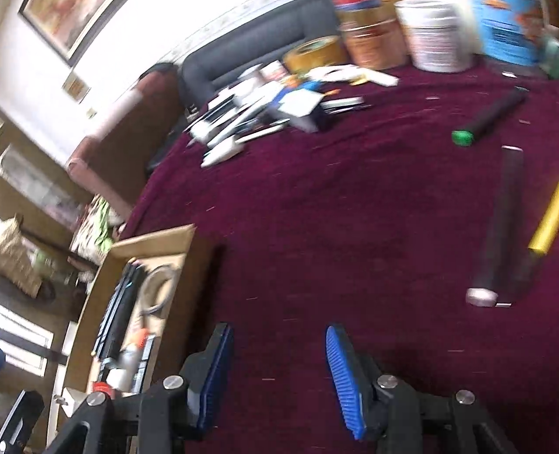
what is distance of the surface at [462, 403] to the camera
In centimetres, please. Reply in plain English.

The estimated depth of the surface at [462, 403] from the camera is 5.5 centimetres.

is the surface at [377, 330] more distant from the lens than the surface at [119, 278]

no

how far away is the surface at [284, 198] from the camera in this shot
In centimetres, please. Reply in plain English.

The surface at [284, 198] sits 27.4 centimetres from the camera.

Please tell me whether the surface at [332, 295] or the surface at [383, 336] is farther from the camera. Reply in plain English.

Of the two, the surface at [332, 295] and the surface at [383, 336], the farther is the surface at [332, 295].

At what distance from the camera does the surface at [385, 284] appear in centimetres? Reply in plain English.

Along the camera's viewing axis, the surface at [385, 284] is 17.1 centimetres out.

